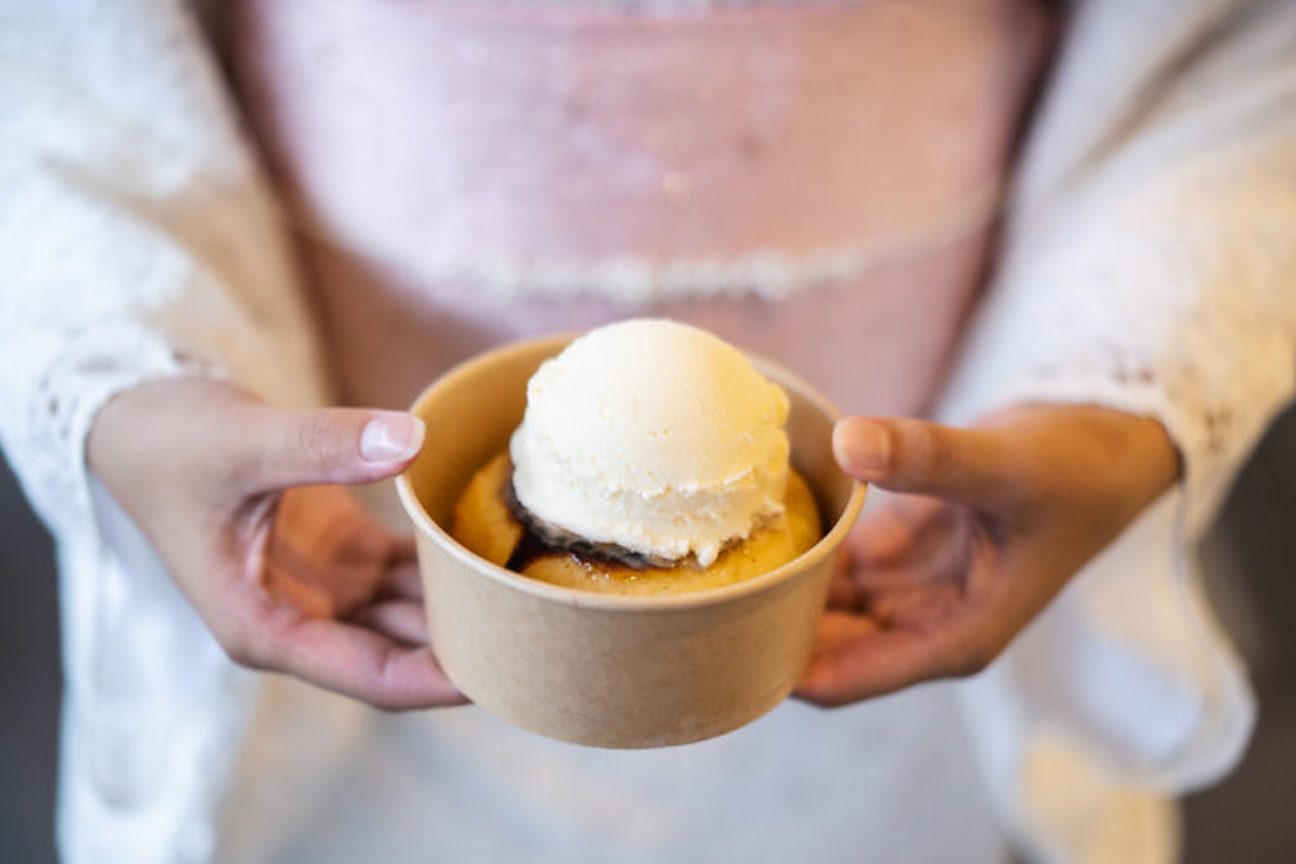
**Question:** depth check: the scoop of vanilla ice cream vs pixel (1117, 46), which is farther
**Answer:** pixel (1117, 46)

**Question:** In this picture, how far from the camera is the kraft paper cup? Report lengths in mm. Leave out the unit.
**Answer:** 319

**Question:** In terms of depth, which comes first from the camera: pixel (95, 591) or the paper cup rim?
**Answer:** paper cup rim

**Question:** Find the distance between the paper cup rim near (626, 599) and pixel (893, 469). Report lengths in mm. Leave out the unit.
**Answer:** 81

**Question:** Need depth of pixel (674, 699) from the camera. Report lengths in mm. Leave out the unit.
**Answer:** 338

